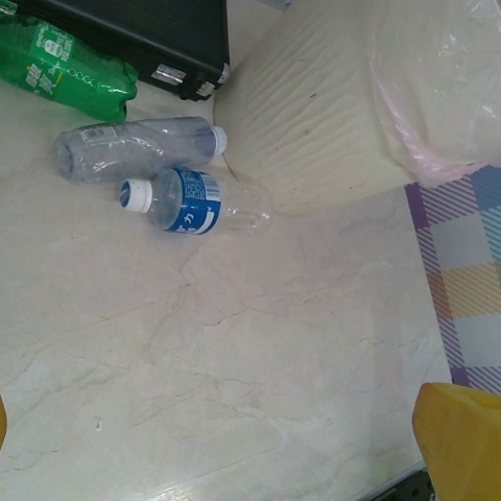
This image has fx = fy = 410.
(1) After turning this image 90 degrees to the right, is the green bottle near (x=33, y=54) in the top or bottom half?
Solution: top
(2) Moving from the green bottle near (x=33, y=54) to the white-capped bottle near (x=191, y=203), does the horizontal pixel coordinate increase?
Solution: yes
